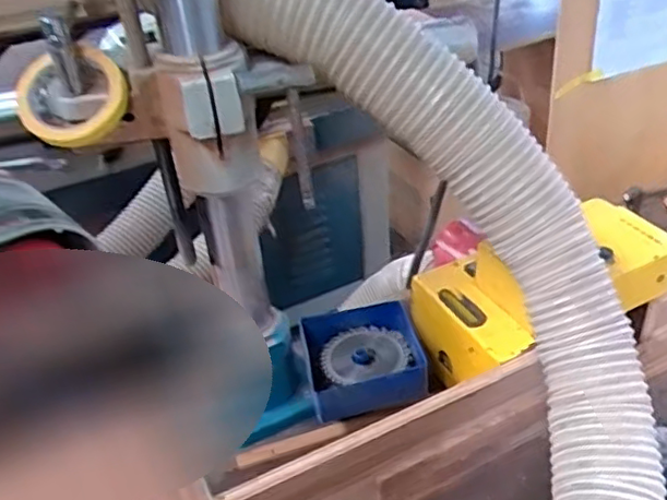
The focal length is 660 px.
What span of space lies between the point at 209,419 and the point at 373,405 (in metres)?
0.215

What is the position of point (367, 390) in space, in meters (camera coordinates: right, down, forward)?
(0.042, 0.174, 0.823)

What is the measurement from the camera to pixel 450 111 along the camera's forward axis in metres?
0.685

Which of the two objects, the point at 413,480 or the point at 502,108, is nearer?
the point at 502,108

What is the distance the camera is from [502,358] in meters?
0.802

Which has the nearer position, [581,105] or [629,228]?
[629,228]

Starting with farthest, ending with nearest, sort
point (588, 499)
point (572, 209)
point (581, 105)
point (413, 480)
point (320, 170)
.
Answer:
point (320, 170) → point (581, 105) → point (413, 480) → point (572, 209) → point (588, 499)

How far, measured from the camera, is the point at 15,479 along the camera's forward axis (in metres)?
0.824

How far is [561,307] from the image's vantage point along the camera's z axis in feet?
2.219

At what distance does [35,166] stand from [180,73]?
33.65 inches

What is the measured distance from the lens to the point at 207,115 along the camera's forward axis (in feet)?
1.996

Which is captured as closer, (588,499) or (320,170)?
(588,499)

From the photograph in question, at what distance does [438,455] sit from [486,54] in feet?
4.950

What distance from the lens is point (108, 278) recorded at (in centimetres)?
87.4

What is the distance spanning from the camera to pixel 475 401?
77.8cm

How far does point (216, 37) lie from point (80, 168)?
0.786 m

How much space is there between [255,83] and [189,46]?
0.076m

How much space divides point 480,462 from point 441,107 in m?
0.440

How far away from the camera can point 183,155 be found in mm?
650

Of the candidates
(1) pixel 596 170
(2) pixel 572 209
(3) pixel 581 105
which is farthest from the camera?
(1) pixel 596 170

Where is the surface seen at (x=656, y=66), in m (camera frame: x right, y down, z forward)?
(0.591, -0.337, 1.178)

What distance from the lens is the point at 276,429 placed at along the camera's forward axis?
877 mm

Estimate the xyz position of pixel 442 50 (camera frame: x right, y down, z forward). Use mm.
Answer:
(113, -207, 683)
